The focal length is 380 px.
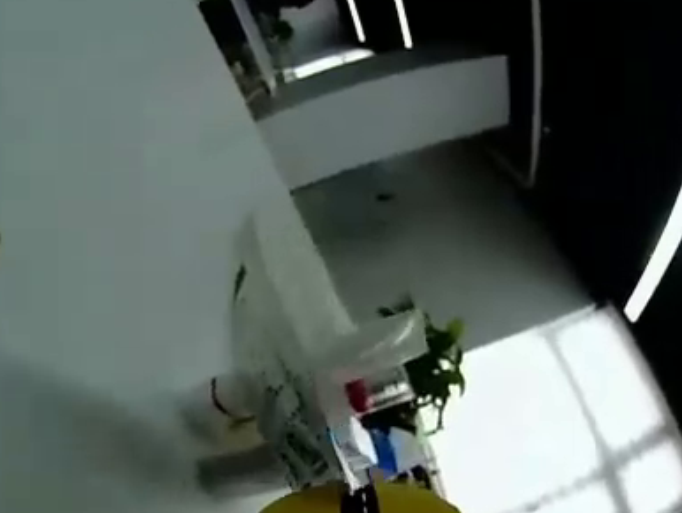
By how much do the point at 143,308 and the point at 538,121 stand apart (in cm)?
313.3

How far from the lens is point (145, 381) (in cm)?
21.4

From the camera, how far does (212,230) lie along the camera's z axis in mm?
451

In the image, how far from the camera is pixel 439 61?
100.47 inches

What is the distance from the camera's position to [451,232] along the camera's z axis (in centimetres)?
301.6

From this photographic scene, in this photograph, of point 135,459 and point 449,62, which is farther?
point 449,62

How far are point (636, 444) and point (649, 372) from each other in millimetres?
548

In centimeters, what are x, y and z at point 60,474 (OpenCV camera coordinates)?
(-13.4, 9.3, 11.5)

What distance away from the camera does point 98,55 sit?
272 mm

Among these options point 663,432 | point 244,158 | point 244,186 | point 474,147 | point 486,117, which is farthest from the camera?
point 474,147

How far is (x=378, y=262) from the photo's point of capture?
3003 millimetres

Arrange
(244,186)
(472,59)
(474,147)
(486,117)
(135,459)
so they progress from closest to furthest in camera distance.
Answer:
(135,459), (244,186), (472,59), (486,117), (474,147)

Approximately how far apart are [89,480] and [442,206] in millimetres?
3290

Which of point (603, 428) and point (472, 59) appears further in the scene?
point (472, 59)

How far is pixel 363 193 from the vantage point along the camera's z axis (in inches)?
138.20

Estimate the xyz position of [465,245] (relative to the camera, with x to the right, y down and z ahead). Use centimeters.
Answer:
(99.9, -11.4, 291.2)

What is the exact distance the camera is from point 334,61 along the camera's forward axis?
4.864m

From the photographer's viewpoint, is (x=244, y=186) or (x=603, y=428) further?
(x=603, y=428)

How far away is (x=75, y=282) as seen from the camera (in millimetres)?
183

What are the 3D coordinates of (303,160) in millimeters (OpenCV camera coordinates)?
(-301, -778, 2929)

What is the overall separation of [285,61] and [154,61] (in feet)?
12.626

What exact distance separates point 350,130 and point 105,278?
9.104ft

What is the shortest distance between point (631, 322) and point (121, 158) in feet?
9.986
